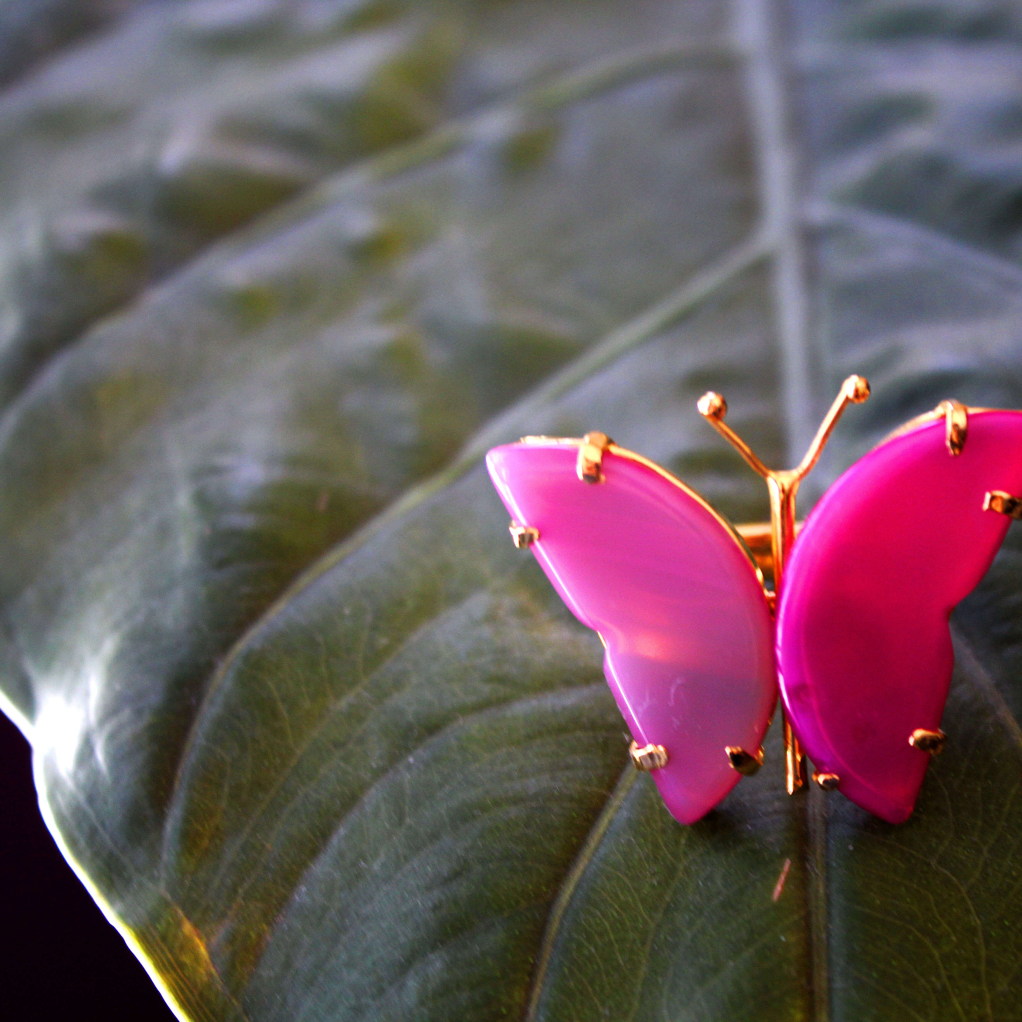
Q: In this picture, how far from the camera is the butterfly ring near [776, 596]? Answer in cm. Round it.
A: Depth: 8cm.
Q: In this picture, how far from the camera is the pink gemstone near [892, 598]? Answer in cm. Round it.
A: Depth: 8cm.
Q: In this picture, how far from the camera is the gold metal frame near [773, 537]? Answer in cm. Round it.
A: Depth: 9cm.
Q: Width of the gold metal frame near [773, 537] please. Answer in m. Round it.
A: 0.03m, roughly.
